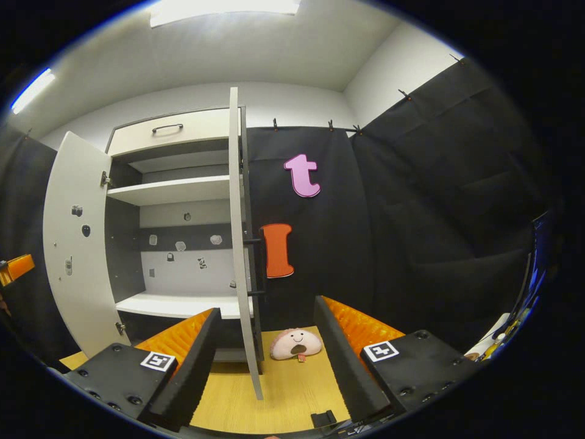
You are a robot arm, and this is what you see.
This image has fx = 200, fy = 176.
The nearer to the camera, of point (306, 91) and point (280, 200), is point (280, 200).
Measured from the camera, the closer of point (349, 146) and point (409, 138) is point (409, 138).
Of point (287, 204) and point (198, 230), the more distant from the viewpoint is point (287, 204).
The range from the camera to point (288, 175) is 93 centimetres.
From point (287, 204) to point (198, 230) it is 42 centimetres.
